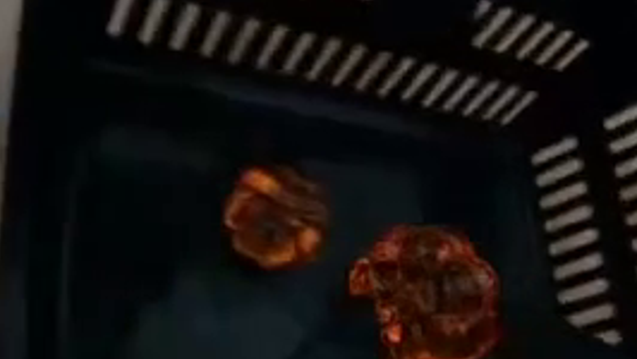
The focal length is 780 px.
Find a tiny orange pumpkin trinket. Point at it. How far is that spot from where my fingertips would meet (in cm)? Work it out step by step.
Where the fingertips would meet: at (451, 336), depth ≈ 11.0 cm
Tiny orange pumpkin trinket: at (274, 207), depth ≈ 16.9 cm
Ahead = object depth - fingertip depth = 16.9 - 11.0 = 5.9 cm
Right of the fingertips ≈ -3.3 cm
Down from the fingertips ≈ -1.8 cm
Total distance = √(ahead² + right² + down²) = √(5.9² + (-3.3)² + (-1.8)²) = 7.0 cm
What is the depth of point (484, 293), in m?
0.111
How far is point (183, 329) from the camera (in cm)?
16.0
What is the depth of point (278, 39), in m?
0.181
